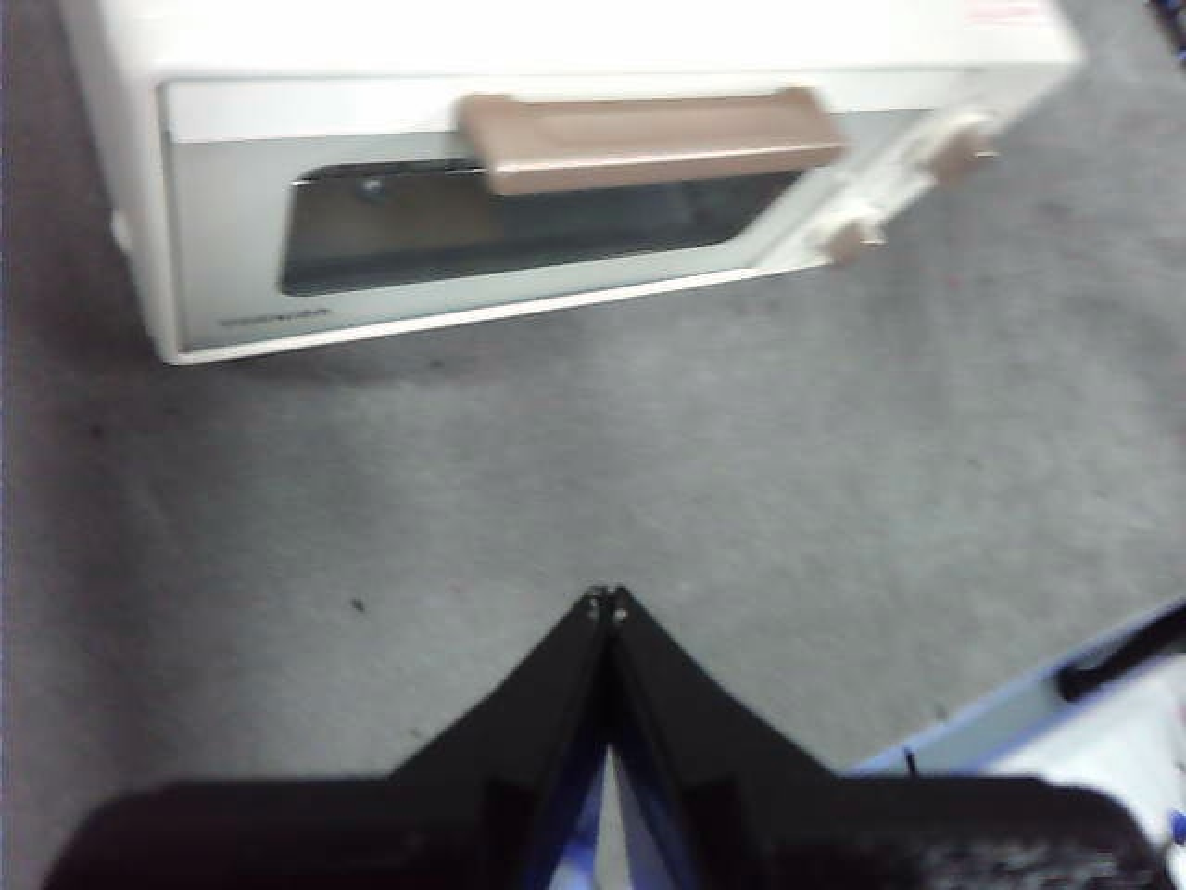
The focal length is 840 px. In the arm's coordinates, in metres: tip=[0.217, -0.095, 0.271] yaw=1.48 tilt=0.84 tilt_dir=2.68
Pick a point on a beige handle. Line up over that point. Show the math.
Beige handle: at (538, 147)
Where the gripper would land: (369, 755)
Error right in the picture ~ 0.002 m
Error up in the picture ~ 0.146 m
Picture right, in the arm's axes = (cos(yaw), sin(yaw)) = (cos(1.48), sin(1.48)) = (0.091, 0.996)
Picture up, in the arm's axes = (-sin(yaw), cos(yaw)) = (-0.996, 0.091)
Move = error right * picture right + error up * picture up = 0.002 * (0.091, 0.996) + 0.146 * (-0.996, 0.091) = (-0.145, 0.015) m
Goal = tip + move = (0.217, -0.095) + (-0.145, 0.015) = (0.072, -0.080) m
Length of the move = sqrt((-0.145)**2 + 0.015**2) = 0.146 m
Already lined up (within 0.02 m)? 0.146 >= 0.02, so no
